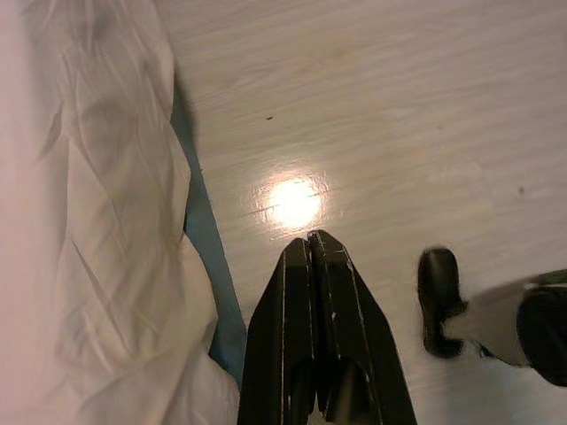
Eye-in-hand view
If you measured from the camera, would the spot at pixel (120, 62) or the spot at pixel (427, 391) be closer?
spot at pixel (120, 62)
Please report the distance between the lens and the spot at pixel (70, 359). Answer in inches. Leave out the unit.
7.5
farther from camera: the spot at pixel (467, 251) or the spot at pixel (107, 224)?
spot at pixel (467, 251)
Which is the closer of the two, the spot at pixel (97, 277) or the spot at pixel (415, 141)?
spot at pixel (97, 277)
